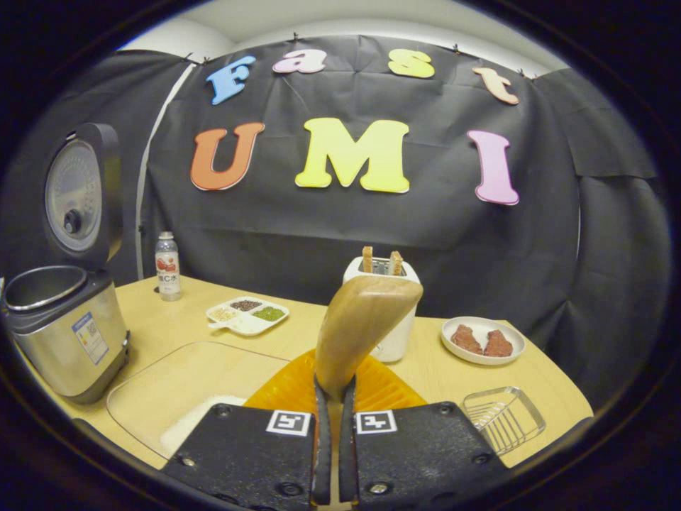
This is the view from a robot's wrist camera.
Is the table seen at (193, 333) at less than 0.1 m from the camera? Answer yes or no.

no

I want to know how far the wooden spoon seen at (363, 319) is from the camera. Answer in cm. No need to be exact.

8 cm

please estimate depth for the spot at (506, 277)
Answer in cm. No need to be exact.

60 cm

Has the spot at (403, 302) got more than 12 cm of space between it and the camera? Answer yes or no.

no

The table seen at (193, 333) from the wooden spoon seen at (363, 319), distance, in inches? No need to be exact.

17 in

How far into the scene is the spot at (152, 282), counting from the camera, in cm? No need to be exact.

58 cm

